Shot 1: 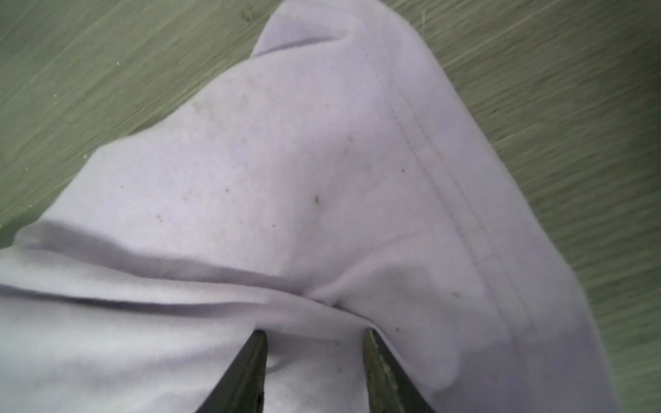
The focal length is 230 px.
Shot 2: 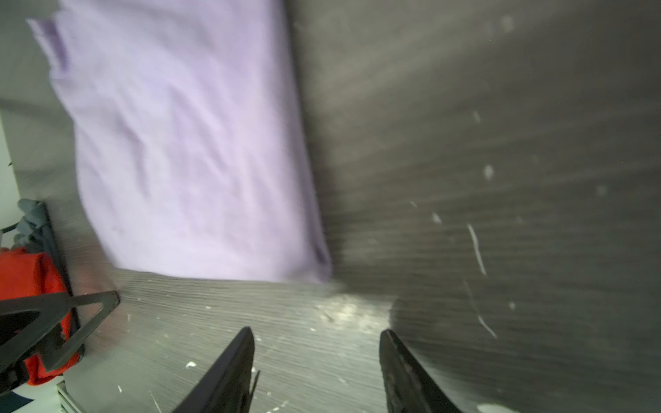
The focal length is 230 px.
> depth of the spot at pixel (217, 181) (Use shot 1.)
9.8 cm
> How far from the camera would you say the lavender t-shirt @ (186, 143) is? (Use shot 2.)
11.1 cm
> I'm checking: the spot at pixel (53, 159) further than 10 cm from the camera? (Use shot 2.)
Yes
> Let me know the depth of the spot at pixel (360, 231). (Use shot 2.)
10.0 cm
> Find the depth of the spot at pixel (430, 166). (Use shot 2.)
8.3 cm
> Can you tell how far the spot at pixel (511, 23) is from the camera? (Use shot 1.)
8.5 cm
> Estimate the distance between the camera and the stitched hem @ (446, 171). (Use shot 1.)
8.8 cm
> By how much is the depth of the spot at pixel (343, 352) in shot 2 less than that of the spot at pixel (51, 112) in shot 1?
3.2 cm
